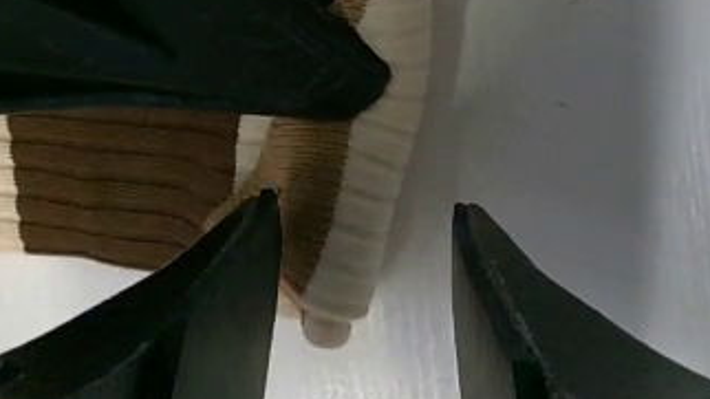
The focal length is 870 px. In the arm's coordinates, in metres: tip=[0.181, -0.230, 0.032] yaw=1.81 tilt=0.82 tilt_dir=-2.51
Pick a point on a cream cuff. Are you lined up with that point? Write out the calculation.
Cream cuff: pixel (386, 58)
Where the gripper would land if it went straight down: (389, 204)
Gap right in the picture: about 0.001 m
Gap up in the picture: about 0.028 m
Picture right, in the arm's axes = (cos(yaw), sin(yaw)) = (cos(1.81), sin(1.81)) = (-0.237, 0.972)
Picture up, in the arm's axes = (-sin(yaw), cos(yaw)) = (-0.972, -0.237)
Move = gap right * picture right + gap up * picture up = 0.001 * (-0.237, 0.972) + 0.028 * (-0.972, -0.237) = (-0.027, -0.006) m
New position = tip + move = (0.181, -0.230) + (-0.027, -0.006) = (0.154, -0.236) m
Distance to move = sqrt((-0.027)^2 + (-0.006)^2) = 0.028 m
Lined up (within 0.02 m)? 0.028 >= 0.02, so no
